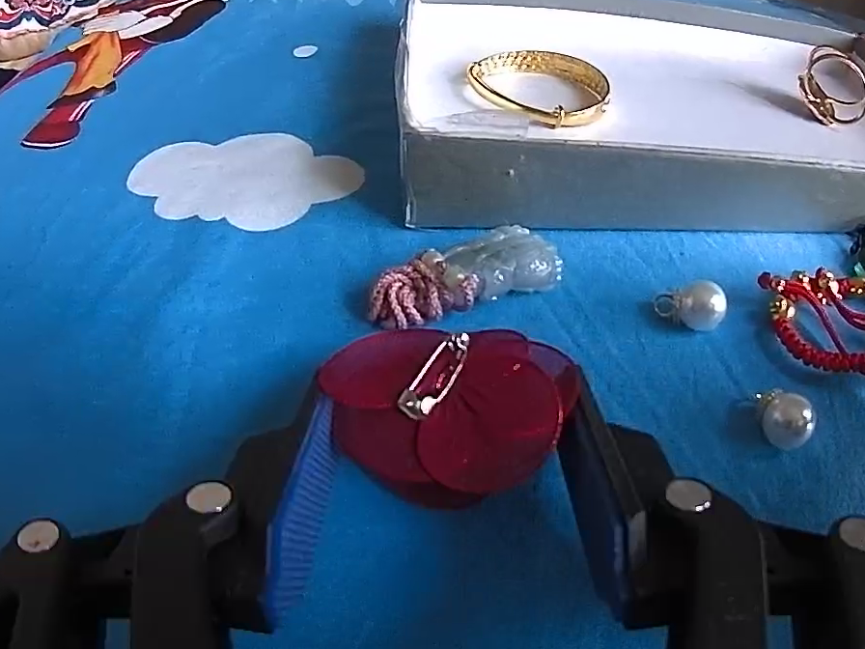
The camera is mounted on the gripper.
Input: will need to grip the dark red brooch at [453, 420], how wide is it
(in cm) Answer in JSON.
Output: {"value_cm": 4.3}
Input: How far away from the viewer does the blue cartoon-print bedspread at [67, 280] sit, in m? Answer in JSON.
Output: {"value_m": 0.156}
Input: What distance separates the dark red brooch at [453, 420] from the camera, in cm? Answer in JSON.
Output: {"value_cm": 10.4}
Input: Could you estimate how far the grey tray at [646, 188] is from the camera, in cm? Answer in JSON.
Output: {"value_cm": 17.4}
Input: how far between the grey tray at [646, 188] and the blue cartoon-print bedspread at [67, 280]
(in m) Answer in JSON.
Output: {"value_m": 0.181}
